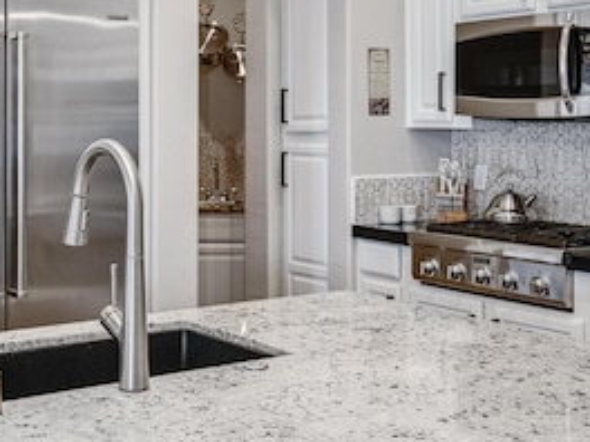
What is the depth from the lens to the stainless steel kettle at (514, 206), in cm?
426.2
